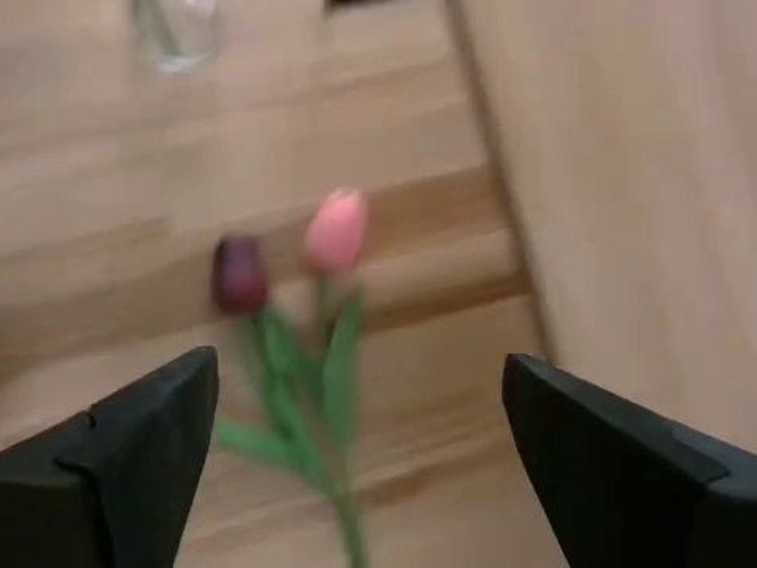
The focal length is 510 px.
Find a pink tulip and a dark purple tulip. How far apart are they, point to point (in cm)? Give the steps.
Pink tulip: pixel (336, 229), depth ≈ 28.8 cm
Dark purple tulip: pixel (237, 273), depth ≈ 29.6 cm
Difference in the image plane ≈ 6.2 cm
Depth difference = 29.6 - 28.8 = 0.8 cm
Distance = sqrt(difference in the image plane^2 + depth difference^2) = sqrt(6.2^2 + 0.8^2) = 6.3 cm
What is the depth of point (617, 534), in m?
0.073
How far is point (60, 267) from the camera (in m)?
0.297
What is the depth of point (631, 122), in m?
0.185
